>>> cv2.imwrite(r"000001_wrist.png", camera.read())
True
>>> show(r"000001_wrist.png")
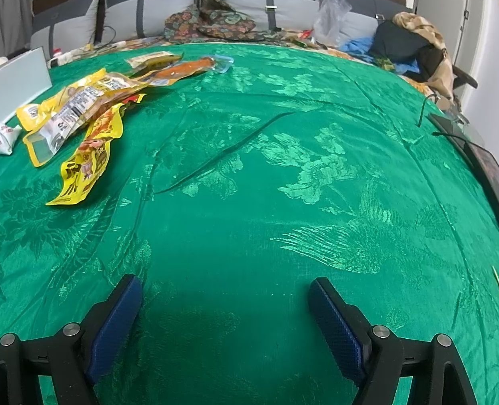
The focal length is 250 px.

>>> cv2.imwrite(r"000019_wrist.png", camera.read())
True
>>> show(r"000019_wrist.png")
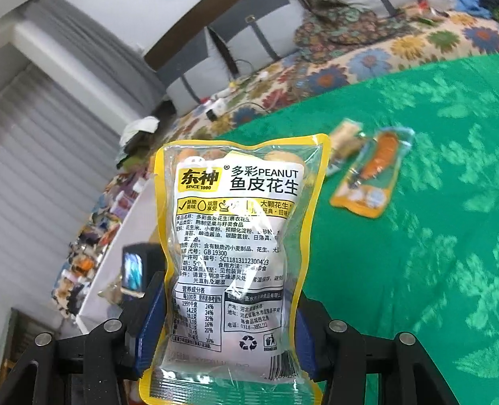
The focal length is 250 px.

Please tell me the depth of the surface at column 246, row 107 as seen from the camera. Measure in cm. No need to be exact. The distance from the camera to the surface at column 246, row 107 is 103 centimeters.
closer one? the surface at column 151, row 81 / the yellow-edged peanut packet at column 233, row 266 Checking the surface at column 151, row 81 against the yellow-edged peanut packet at column 233, row 266, the one with less depth is the yellow-edged peanut packet at column 233, row 266.
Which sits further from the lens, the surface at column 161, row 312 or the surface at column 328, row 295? Between the surface at column 161, row 312 and the surface at column 328, row 295, the one that lies farther from the camera is the surface at column 328, row 295.
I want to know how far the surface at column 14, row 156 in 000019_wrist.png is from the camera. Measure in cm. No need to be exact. Relative to the camera, the surface at column 14, row 156 in 000019_wrist.png sits at a depth of 188 centimeters.
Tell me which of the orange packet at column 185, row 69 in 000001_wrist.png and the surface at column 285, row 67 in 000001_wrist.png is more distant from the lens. Checking the orange packet at column 185, row 69 in 000001_wrist.png against the surface at column 285, row 67 in 000001_wrist.png, the farther from the camera turns out to be the surface at column 285, row 67 in 000001_wrist.png.
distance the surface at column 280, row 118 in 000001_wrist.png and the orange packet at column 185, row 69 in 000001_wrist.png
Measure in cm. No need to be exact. The surface at column 280, row 118 in 000001_wrist.png and the orange packet at column 185, row 69 in 000001_wrist.png are 18 centimeters apart.
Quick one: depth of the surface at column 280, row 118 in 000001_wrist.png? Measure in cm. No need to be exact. From where the picture was taken, the surface at column 280, row 118 in 000001_wrist.png is about 24 centimeters away.
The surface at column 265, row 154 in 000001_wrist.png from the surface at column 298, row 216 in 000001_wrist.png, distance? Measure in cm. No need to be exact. The straight-line distance between the surface at column 265, row 154 in 000001_wrist.png and the surface at column 298, row 216 in 000001_wrist.png is 6 centimeters.
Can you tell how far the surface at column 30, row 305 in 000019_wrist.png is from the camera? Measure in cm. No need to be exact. Judging by eye, the surface at column 30, row 305 in 000019_wrist.png is 182 centimeters from the camera.
